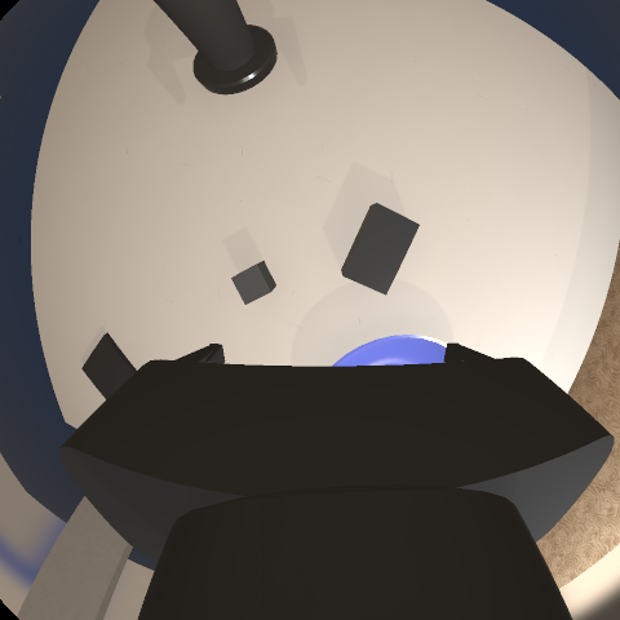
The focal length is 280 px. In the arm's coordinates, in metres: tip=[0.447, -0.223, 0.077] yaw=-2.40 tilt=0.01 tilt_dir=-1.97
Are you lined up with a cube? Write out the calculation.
Cube: pixel (253, 282)
Spot straight below the gripper: (330, 283)
Gap right in the picture ≈ -0.071 m
Gap up in the picture ≈ 0.008 m
Picture right, in the arm's axes = (cos(yaw), sin(yaw)) = (cos(-2.40), sin(-2.40)) = (-0.737, -0.675)
Picture up, in the arm's axes = (-sin(yaw), cos(yaw)) = (0.675, -0.737)
Move = gap right × picture right + gap up × picture up = -0.071 × (-0.737, -0.675) + 0.008 × (0.675, -0.737) = (0.058, 0.042) m
New position = tip + move = (0.447, -0.223) + (0.058, 0.042) = (0.505, -0.181) m
Distance to move = √(0.058² + 0.042²) = 0.072 m
Lined up (within 0.02 m)? 0.072 ≥ 0.02, so no
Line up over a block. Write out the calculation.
Block: pixel (379, 248)
Spot straight below the gripper: (330, 283)
Gap right in the picture ≈ 0.041 m
Gap up in the picture ≈ 0.039 m
Picture right, in the arm's axes = (cos(yaw), sin(yaw)) = (cos(-2.40), sin(-2.40)) = (-0.737, -0.675)
Picture up, in the arm's axes = (-sin(yaw), cos(yaw)) = (0.675, -0.737)
Move = gap right × picture right + gap up × picture up = 0.041 × (-0.737, -0.675) + 0.039 × (0.675, -0.737) = (-0.004, -0.056) m
New position = tip + move = (0.447, -0.223) + (-0.004, -0.056) = (0.443, -0.279) m
Distance to move = √((-0.004)² + (-0.056)²) = 0.056 m
Lined up before the move (within 0.02 m)? 0.056 ≥ 0.02, so no
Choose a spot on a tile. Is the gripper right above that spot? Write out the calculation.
Tile: pixel (107, 367)
Spot straight below the gripper: (330, 283)
Gap right in the picture ≈ -0.317 m
Gap up in the picture ≈ -0.110 m
Picture right, in the arm's axes = (cos(yaw), sin(yaw)) = (cos(-2.40), sin(-2.40)) = (-0.737, -0.675)
Picture up, in the arm's axes = (-sin(yaw), cos(yaw)) = (0.675, -0.737)
Move = gap right × picture right + gap up × picture up = -0.317 × (-0.737, -0.675) + (-0.110) × (0.675, -0.737) = (0.159, 0.295) m
New position = tip + move = (0.447, -0.223) + (0.159, 0.295) = (0.606, 0.072) m
Distance to move = √(0.159² + 0.295²) = 0.335 m
Lined up (within 0.02 m)? 0.335 ≥ 0.02, so no
